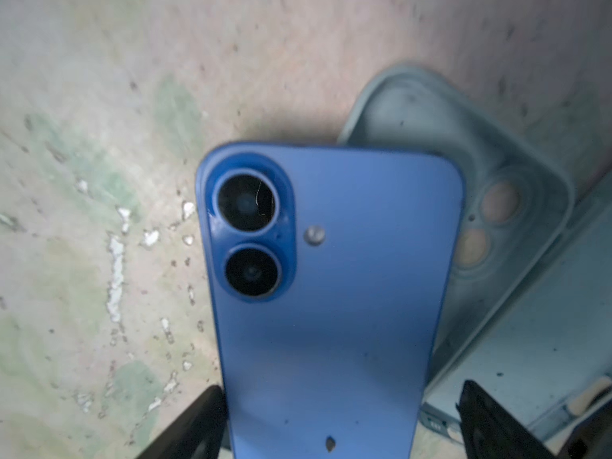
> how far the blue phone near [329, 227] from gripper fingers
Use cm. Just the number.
6.0
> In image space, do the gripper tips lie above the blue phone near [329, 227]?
no
